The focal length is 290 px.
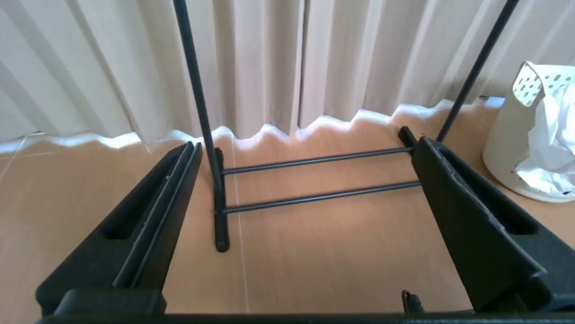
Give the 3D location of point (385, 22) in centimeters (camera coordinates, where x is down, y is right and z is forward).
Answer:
(-49.5, 35.9, 104.0)

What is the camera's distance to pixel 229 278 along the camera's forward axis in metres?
0.817

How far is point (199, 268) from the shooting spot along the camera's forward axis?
0.838 meters

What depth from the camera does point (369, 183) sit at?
106.8 cm

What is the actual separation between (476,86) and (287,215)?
1025mm

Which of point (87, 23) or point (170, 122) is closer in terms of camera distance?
point (87, 23)

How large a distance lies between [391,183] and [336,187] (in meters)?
0.203

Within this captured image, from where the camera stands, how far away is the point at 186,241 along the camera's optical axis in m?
0.899

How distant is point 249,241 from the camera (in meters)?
0.899

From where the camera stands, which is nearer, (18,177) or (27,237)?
(27,237)

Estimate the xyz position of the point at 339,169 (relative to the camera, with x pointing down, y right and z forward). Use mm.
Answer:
(26, 206, 1113)

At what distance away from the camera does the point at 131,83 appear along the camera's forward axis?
98.2cm

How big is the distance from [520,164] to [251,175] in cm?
87.8

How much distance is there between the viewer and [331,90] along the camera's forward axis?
3.886ft

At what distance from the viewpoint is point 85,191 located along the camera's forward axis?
1.038m

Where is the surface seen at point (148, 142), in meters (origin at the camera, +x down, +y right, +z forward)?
(-0.079, -0.537, 1.163)

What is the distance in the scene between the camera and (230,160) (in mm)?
1141

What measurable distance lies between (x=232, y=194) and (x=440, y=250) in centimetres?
68.5

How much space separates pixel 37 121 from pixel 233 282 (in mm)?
970

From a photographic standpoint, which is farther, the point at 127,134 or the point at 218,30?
the point at 127,134

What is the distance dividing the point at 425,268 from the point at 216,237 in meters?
0.615
